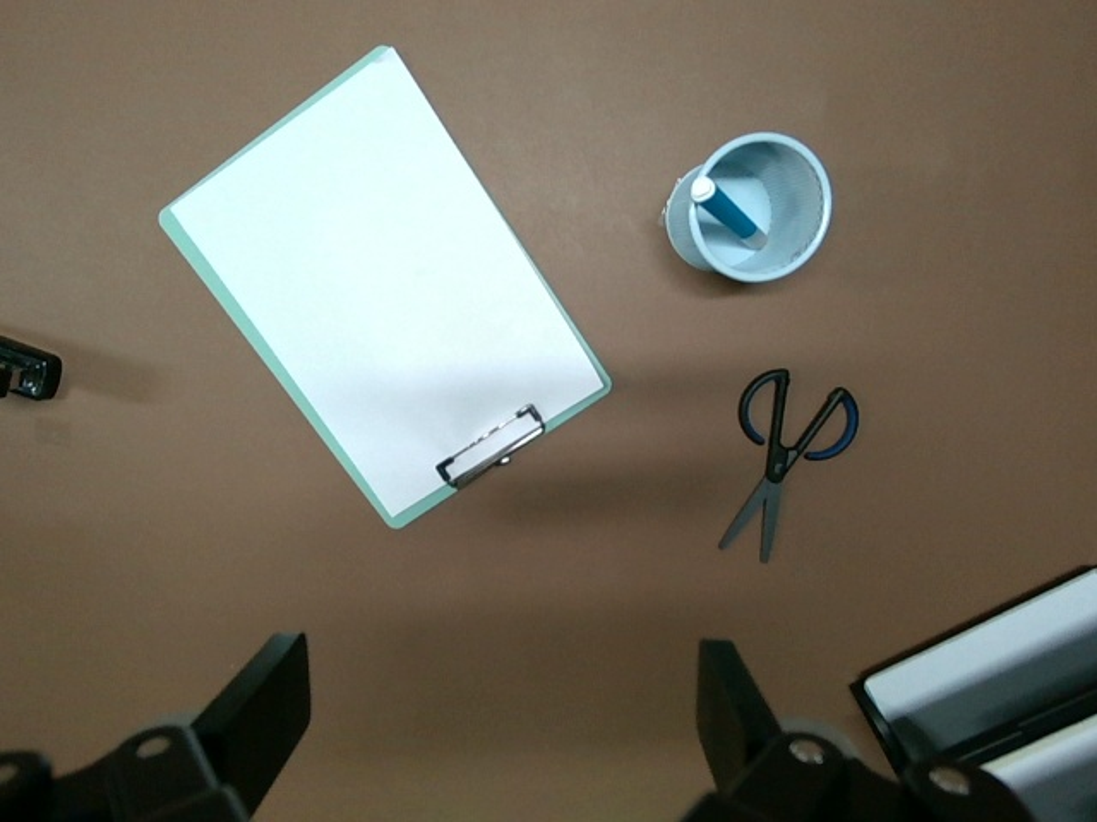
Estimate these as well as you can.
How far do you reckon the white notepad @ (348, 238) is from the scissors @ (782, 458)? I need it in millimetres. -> 387
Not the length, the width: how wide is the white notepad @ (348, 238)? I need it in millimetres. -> 282
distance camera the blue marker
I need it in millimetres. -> 396
